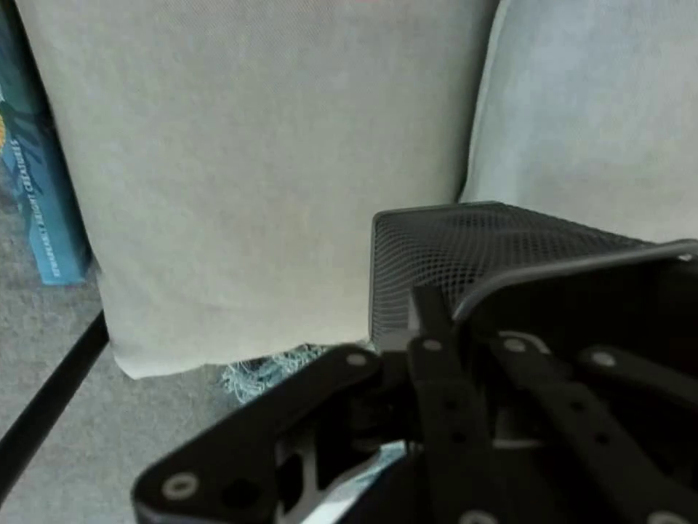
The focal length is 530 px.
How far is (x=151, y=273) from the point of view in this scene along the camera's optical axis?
409 millimetres

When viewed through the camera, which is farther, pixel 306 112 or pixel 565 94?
pixel 306 112

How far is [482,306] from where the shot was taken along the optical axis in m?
0.149

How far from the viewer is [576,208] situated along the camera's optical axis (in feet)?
1.059

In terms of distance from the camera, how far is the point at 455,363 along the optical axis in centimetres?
11.8

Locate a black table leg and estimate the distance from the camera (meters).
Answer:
[32, 415], 0.414 meters

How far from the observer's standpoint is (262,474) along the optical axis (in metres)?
0.088

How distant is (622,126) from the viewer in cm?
27.4

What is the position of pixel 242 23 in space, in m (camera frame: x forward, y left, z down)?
(0.280, 0.056, -0.125)

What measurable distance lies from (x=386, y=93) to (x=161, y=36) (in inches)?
5.21

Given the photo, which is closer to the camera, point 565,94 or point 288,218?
point 565,94

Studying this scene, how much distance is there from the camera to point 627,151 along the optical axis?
28.3 cm

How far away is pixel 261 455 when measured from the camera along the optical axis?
9.1 cm

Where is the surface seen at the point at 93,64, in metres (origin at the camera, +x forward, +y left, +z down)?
(0.300, 0.143, -0.111)

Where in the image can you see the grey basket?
(496, 233)

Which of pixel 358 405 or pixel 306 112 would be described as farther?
pixel 306 112

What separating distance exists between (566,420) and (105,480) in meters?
1.064

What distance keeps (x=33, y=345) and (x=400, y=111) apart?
588mm

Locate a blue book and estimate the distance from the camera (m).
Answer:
(35, 183), 0.392 m

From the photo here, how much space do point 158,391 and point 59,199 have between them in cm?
45.8
